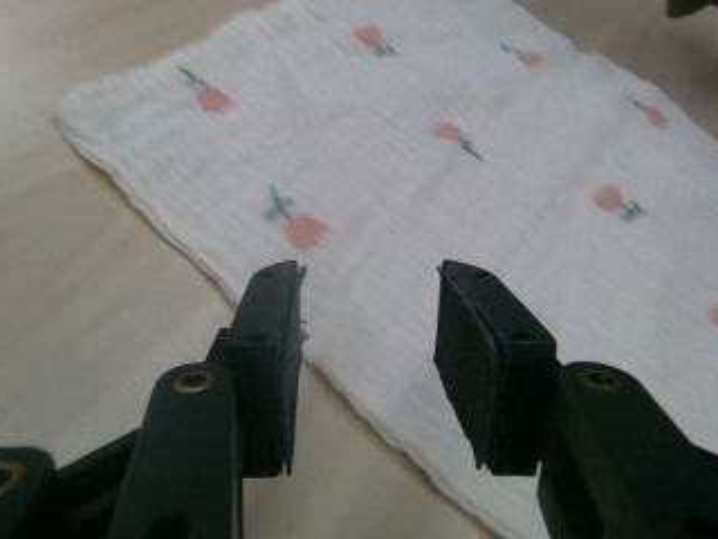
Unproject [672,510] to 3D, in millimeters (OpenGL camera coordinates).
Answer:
(31, -24, -51)

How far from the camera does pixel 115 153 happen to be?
6.91 inches

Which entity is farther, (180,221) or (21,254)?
(180,221)

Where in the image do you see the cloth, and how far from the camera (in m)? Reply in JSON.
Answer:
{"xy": [476, 169], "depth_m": 0.231}

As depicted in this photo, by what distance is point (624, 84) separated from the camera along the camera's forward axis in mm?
319

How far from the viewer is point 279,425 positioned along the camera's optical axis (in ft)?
0.24

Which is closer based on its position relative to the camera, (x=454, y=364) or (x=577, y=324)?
(x=454, y=364)

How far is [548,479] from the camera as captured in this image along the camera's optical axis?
0.248 ft

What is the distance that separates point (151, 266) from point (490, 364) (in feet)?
0.40

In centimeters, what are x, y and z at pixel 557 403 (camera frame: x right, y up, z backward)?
(2.9, -1.9, -7.3)

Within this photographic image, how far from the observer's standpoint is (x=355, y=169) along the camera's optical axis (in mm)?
208

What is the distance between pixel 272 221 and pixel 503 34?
0.713ft

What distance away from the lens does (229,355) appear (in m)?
0.07

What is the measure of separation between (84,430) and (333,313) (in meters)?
0.08

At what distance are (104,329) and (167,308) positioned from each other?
0.02 meters

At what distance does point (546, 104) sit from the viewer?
280 mm

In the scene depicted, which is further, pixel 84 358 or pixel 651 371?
pixel 651 371

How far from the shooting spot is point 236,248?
0.17 meters
